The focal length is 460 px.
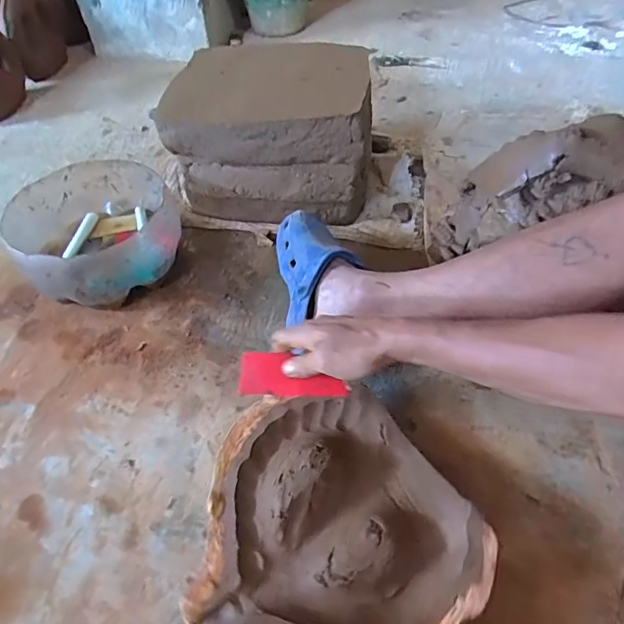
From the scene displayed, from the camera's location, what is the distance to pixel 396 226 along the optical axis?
2.639 ft

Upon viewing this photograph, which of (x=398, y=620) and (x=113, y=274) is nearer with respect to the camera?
(x=398, y=620)

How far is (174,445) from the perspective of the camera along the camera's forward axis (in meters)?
0.563

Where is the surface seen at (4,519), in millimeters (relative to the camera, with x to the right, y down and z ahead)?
(-341, 230, 510)

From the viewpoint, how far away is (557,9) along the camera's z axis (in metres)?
1.421

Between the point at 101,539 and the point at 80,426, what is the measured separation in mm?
149

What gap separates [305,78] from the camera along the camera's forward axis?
2.293 feet

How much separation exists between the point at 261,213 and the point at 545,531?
606 millimetres

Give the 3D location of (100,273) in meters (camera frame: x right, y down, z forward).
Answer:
(-0.287, -0.053, 0.626)

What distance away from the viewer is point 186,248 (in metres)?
0.791

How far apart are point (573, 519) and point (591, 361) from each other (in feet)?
0.830

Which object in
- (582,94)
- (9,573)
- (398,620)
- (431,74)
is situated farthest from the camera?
(431,74)

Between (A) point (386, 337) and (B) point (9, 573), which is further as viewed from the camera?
(B) point (9, 573)

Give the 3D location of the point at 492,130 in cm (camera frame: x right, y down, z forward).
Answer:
(37.9, -38.1, 96.7)

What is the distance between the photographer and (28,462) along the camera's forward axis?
1.810ft

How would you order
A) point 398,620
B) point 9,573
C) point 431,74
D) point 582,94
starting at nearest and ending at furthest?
point 398,620
point 9,573
point 582,94
point 431,74

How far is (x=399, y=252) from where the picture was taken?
761 millimetres

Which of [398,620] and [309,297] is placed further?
[309,297]

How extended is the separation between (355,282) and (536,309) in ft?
0.671

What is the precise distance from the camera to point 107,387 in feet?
2.023

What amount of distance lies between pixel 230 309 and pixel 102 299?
0.180m

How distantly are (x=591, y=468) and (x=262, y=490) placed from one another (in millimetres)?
374

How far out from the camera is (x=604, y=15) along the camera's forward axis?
134.0 centimetres
